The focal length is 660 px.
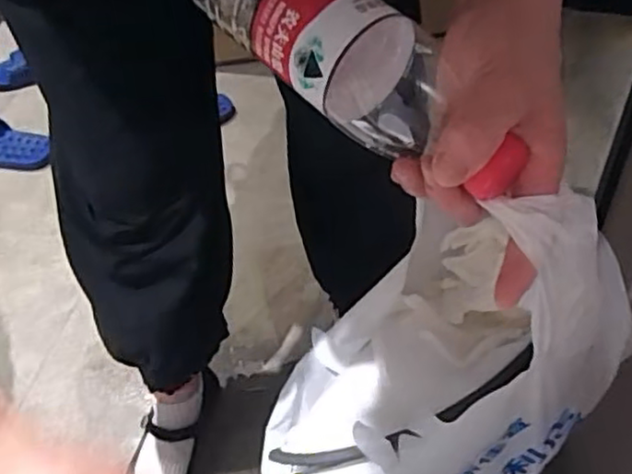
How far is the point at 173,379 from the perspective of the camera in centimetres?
82.6

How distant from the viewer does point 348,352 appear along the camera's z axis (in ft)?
1.50

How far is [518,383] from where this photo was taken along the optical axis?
1.205 ft

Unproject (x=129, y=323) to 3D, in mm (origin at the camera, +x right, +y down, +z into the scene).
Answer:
(-200, 90, 746)

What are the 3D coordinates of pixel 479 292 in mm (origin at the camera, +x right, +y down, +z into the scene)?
(117, 37, 462)

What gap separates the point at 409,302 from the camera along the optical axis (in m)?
0.46

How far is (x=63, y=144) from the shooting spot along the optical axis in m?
0.63

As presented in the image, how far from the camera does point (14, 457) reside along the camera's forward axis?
0.29m

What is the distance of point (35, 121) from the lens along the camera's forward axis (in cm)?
136.0

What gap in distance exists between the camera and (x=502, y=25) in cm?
28.6

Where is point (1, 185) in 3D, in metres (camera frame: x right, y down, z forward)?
(-0.572, -0.102, 1.253)

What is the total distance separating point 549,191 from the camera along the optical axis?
0.29 m
